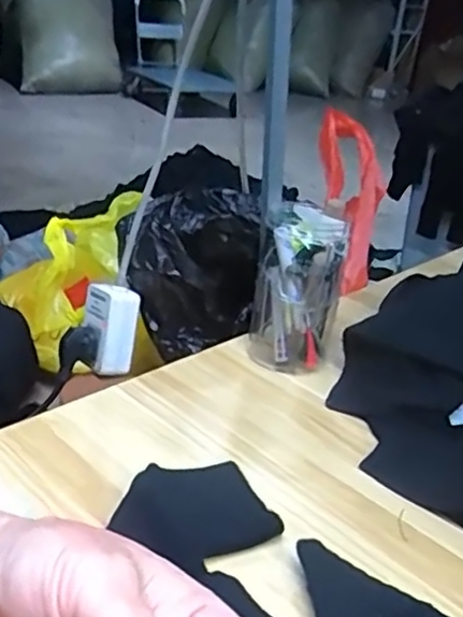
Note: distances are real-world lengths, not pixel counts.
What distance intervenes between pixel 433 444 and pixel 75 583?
436mm

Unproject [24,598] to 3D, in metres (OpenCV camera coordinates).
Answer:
(-0.056, 0.078, 0.177)

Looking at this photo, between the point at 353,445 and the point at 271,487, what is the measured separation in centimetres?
9.9

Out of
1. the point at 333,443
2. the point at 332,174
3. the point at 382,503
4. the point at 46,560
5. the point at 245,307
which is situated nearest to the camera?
the point at 46,560

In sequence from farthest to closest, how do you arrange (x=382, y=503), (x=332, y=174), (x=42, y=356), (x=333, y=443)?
1. (x=332, y=174)
2. (x=42, y=356)
3. (x=333, y=443)
4. (x=382, y=503)

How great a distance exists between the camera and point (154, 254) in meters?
0.68

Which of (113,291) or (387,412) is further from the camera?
(113,291)

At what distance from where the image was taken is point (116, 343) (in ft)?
2.29

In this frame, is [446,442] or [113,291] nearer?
[446,442]

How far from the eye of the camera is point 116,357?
701 millimetres

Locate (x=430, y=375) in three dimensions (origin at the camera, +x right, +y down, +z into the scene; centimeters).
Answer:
(17.6, 5.9, 59.1)

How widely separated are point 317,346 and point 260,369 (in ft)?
0.21

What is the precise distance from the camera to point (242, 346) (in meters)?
0.70

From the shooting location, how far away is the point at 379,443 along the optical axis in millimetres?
561

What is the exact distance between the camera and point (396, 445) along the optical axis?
0.56m

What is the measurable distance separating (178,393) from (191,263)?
0.470ft

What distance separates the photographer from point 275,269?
63.9 cm

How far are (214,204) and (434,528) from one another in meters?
0.38

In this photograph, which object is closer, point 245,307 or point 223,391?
point 223,391

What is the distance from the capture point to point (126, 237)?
719mm

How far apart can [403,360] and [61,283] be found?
468mm

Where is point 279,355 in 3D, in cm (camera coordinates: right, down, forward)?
(4.8, 4.6, 65.7)

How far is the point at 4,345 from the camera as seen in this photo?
0.88 m
